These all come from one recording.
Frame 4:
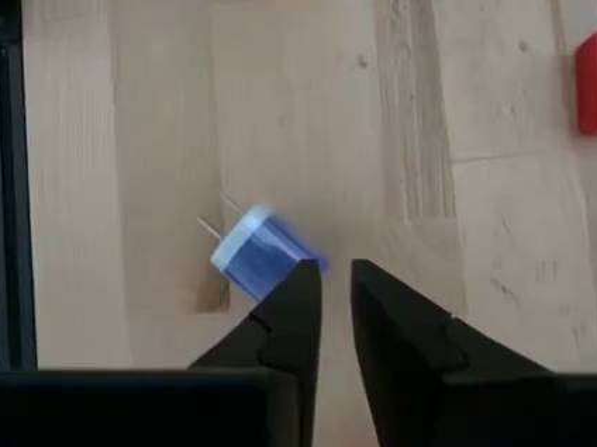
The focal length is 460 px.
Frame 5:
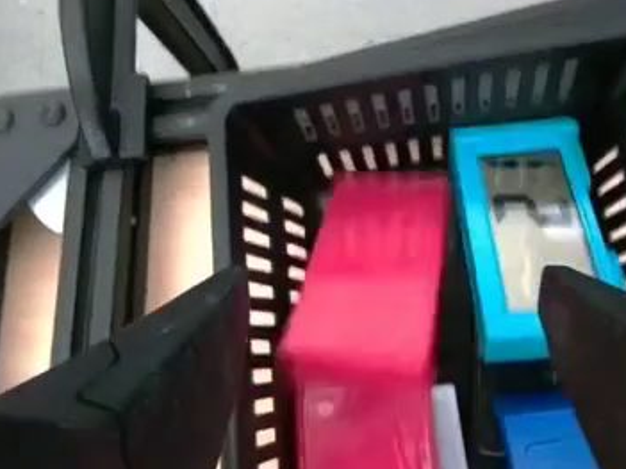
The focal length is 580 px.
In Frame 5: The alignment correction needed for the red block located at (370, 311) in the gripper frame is 0 cm left and 2 cm down.
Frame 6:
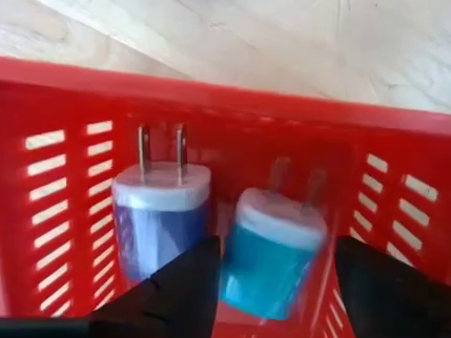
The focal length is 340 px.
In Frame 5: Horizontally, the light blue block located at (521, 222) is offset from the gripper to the right.
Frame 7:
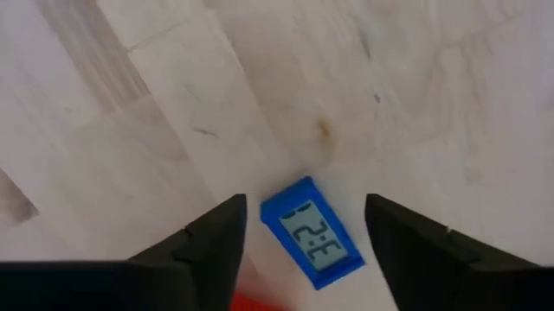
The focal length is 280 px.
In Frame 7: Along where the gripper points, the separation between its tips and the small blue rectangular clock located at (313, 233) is 4 cm.
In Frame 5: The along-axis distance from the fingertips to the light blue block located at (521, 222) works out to 4 cm.
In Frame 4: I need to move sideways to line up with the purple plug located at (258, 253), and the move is 2 cm left.
